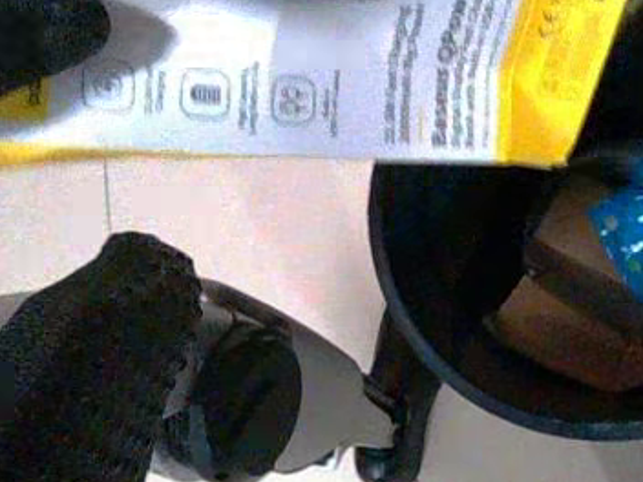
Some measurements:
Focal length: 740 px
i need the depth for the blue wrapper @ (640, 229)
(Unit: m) 0.504 m
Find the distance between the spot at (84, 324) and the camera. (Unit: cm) 7.7 cm
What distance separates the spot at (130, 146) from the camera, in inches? 7.5 in
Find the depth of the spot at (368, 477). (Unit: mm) 661 mm
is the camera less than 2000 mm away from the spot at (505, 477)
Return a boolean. true
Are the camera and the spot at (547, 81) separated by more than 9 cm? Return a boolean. true
